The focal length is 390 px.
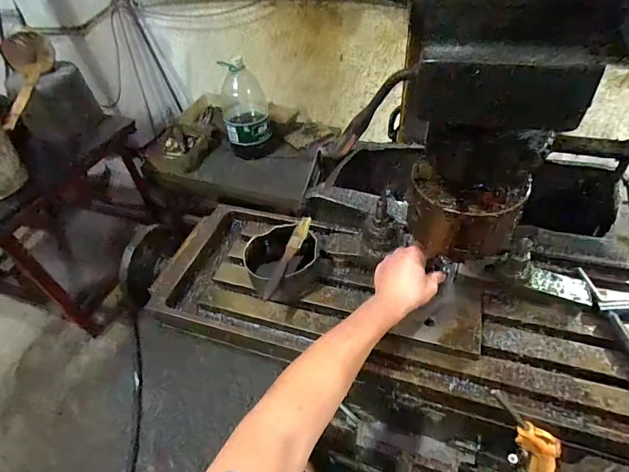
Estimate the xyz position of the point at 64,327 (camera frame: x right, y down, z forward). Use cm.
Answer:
(-105.4, 38.6, 163.0)

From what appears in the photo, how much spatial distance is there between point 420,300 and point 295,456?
238mm

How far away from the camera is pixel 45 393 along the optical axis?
1545 mm

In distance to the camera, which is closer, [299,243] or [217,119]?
[299,243]

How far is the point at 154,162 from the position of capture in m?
1.581

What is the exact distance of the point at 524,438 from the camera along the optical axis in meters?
0.450

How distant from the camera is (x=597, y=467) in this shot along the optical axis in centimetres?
108.3

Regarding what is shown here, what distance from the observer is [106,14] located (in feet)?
5.614

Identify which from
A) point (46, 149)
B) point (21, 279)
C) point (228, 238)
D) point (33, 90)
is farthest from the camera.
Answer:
point (21, 279)

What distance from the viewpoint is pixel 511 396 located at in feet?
1.528

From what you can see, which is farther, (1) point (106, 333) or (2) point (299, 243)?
(1) point (106, 333)

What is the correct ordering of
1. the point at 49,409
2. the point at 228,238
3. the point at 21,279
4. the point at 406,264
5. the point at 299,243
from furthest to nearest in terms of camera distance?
the point at 21,279 → the point at 49,409 → the point at 228,238 → the point at 299,243 → the point at 406,264

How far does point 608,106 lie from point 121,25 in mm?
2016

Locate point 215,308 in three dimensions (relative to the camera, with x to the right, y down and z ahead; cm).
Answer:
(-14.7, 10.8, 57.7)

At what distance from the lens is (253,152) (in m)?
1.538

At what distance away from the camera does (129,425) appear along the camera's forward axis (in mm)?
1305

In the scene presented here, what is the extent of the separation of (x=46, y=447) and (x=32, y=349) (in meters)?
0.402

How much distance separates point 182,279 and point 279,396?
35.5 cm

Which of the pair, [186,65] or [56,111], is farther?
[186,65]

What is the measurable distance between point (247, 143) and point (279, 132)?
138mm

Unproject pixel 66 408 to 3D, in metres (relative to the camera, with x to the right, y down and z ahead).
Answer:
(-0.969, 0.674, 1.510)

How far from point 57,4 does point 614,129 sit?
2180 millimetres

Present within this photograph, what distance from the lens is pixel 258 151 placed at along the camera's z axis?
1.543m
